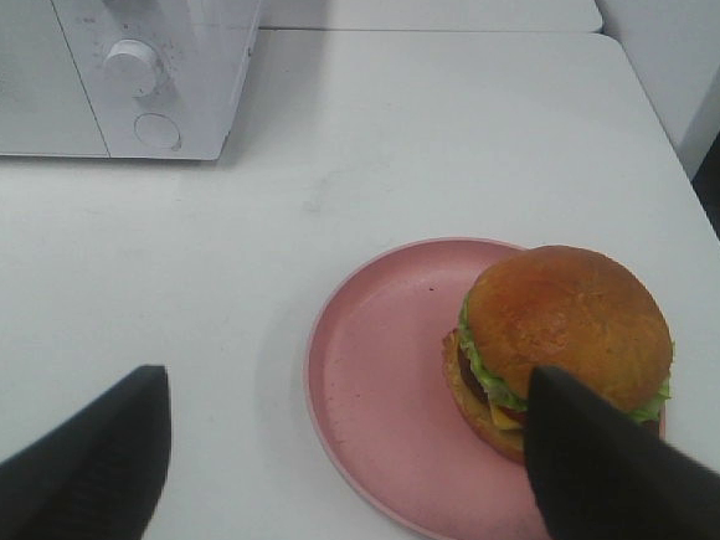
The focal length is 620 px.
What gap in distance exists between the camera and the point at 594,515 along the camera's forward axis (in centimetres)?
9.7

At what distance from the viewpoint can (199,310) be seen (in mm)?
440

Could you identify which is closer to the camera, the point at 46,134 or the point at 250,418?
the point at 250,418

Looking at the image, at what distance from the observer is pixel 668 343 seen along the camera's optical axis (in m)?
0.311

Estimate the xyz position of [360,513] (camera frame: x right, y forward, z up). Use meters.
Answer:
(0.000, 0.352, -0.135)

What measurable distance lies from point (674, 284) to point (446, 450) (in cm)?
22.1

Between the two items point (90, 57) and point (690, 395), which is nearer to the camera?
point (690, 395)

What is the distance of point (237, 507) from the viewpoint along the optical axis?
0.353m

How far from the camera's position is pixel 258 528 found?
34.6cm

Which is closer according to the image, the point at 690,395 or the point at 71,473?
the point at 71,473

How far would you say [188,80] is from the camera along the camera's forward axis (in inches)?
18.12

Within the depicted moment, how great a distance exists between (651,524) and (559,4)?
29.91 inches

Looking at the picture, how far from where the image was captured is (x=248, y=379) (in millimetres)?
405

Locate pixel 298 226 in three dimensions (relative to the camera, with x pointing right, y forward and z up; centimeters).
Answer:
(-4.9, 49.4, 3.5)

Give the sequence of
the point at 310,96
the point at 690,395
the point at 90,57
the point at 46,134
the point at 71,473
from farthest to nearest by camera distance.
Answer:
1. the point at 310,96
2. the point at 46,134
3. the point at 90,57
4. the point at 690,395
5. the point at 71,473

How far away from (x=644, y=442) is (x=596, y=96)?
1.930ft

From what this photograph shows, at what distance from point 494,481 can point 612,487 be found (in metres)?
0.284

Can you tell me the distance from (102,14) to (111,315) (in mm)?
209

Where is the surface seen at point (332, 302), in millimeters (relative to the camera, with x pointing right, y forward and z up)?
(-19, 411, -21)

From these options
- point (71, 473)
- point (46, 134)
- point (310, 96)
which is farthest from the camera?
point (310, 96)

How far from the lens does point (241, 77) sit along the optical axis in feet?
1.922

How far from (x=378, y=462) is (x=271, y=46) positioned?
0.479 metres

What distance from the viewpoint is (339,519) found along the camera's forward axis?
349 mm
